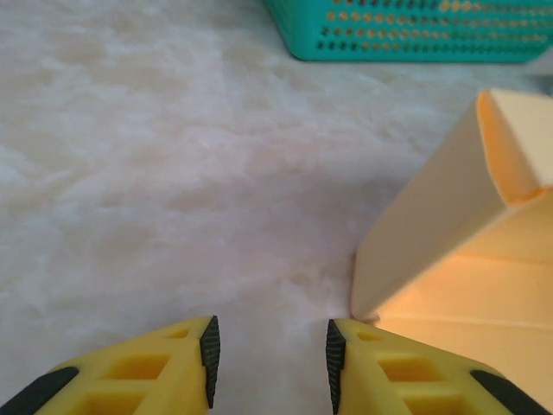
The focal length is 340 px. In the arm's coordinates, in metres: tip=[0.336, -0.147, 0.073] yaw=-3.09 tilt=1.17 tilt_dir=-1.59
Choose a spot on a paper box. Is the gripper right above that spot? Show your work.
Paper box: at (454, 267)
Spot straight below the gripper: (250, 387)
Offset right in the image ~ 0.109 m
Offset up in the image ~ 0.063 m
Image right, in the arm's axes = (cos(yaw), sin(yaw)) = (cos(-3.09), sin(-3.09)) = (-0.999, -0.052)
Image up, in the arm's axes = (-sin(yaw), cos(yaw)) = (0.052, -0.999)
Move = offset right * image right + offset up * image up = 0.109 * (-0.999, -0.052) + 0.063 * (0.052, -0.999) = (-0.106, -0.069) m
New position = tip + move = (0.336, -0.147) + (-0.106, -0.069) = (0.230, -0.216) m
Distance to move = sqrt((-0.106)**2 + (-0.069)**2) = 0.126 m
Lined up (within 0.02 m)? 0.126 >= 0.02, so no
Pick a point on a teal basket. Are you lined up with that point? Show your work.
Teal basket: at (408, 30)
Spot straight below the gripper: (250, 387)
Offset right in the image ~ 0.120 m
Offset up in the image ~ 0.273 m
Image right, in the arm's axes = (cos(yaw), sin(yaw)) = (cos(-3.09), sin(-3.09)) = (-0.999, -0.052)
Image up, in the arm's axes = (-sin(yaw), cos(yaw)) = (0.052, -0.999)
Move = offset right * image right + offset up * image up = 0.120 * (-0.999, -0.052) + 0.273 * (0.052, -0.999) = (-0.106, -0.279) m
New position = tip + move = (0.336, -0.147) + (-0.106, -0.279) = (0.230, -0.426) m
Distance to move = sqrt((-0.106)**2 + (-0.279)**2) = 0.298 m
Lined up (within 0.02 m)? 0.298 >= 0.02, so no
